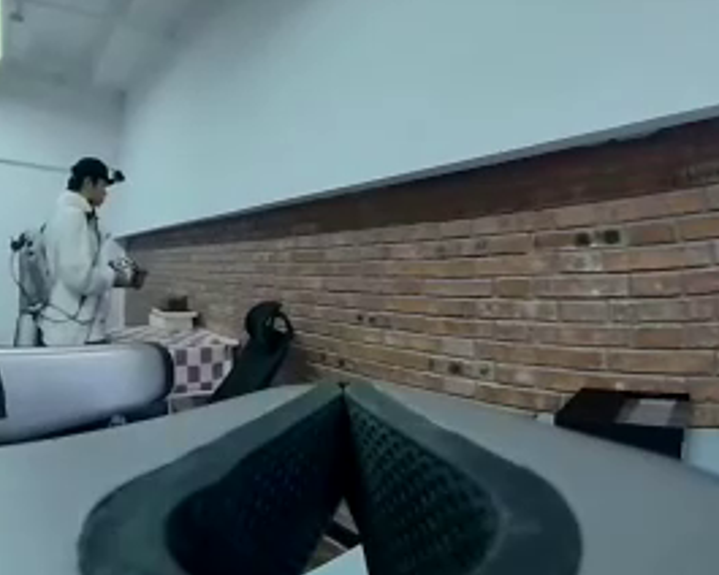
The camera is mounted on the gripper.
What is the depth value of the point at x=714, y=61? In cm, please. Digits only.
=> 56.5
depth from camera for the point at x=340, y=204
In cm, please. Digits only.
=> 158.0
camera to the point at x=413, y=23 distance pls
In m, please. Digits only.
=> 1.083
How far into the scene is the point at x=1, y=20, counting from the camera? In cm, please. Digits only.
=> 194.7
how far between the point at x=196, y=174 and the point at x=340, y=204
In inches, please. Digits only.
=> 47.6
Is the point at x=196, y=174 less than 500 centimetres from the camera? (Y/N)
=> Y.
